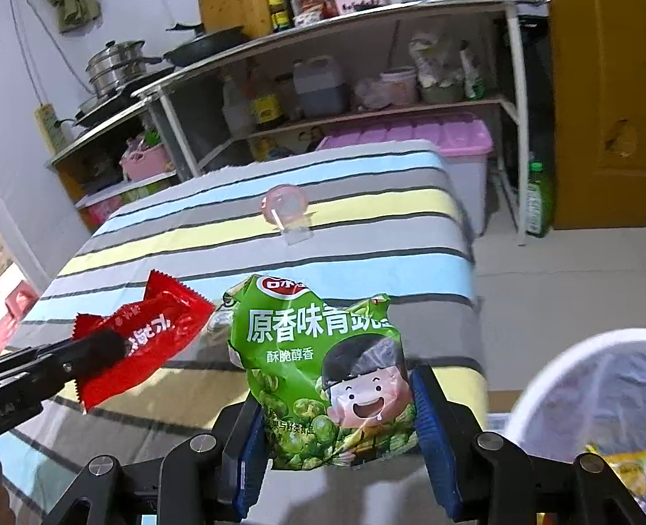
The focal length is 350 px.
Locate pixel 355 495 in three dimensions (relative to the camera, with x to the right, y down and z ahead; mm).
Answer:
(14, 107, 137)

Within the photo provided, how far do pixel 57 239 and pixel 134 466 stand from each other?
162.0 centimetres

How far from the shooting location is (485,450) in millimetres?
66

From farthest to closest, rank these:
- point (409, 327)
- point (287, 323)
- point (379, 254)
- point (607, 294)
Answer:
point (607, 294), point (379, 254), point (409, 327), point (287, 323)

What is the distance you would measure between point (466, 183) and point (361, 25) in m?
0.535

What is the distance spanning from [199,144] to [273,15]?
1.768ft

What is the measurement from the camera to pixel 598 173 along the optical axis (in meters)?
0.806

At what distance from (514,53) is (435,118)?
450mm

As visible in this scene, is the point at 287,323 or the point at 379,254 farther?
the point at 379,254

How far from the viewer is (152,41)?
122.1cm

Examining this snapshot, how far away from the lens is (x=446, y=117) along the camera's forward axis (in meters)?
1.066

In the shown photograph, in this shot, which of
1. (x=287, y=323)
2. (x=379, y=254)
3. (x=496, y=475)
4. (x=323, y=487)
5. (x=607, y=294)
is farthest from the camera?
(x=607, y=294)

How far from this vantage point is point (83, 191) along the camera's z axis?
4.317 feet

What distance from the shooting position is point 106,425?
207mm

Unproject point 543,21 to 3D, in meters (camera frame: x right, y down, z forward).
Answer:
(0.699, -0.814, 0.788)

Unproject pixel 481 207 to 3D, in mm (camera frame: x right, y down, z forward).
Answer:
(468, -168, 971)

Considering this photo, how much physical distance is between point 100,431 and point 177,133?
101.3 cm

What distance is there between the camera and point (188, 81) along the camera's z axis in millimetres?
1060

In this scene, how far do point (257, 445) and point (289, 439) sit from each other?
0.015 meters

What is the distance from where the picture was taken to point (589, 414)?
0.224m

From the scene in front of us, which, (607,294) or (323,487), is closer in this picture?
(323,487)

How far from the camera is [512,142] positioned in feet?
3.393

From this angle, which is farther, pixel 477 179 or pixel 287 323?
pixel 477 179
